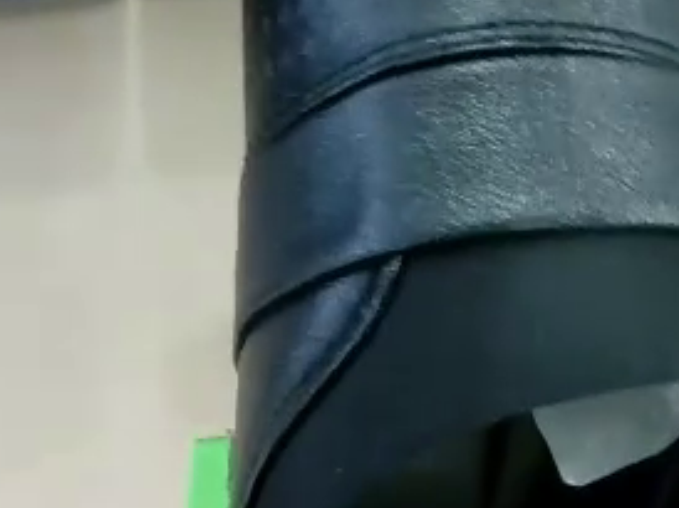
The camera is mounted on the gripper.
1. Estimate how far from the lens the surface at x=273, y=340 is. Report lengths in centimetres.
About 10.3 centimetres
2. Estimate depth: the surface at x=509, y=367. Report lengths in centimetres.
About 9.2 centimetres
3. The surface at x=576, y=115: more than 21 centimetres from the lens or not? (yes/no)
No
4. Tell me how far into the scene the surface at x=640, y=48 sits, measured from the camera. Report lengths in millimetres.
About 100 millimetres
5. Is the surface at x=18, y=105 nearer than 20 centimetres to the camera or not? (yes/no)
No
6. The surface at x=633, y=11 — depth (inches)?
About 4.0 inches
